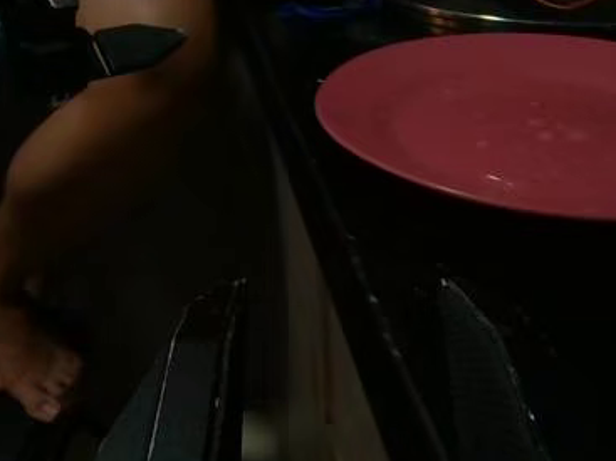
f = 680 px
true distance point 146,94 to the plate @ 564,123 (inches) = 12.8
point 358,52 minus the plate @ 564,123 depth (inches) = 4.7
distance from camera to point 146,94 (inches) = 20.9
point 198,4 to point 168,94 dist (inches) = 3.1
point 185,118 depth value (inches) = 21.7
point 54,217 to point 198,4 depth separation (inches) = 4.3
